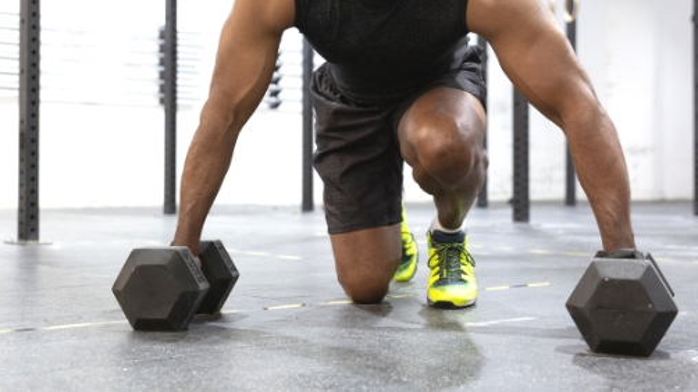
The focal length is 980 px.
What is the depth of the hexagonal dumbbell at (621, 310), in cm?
152.8
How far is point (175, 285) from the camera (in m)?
1.743
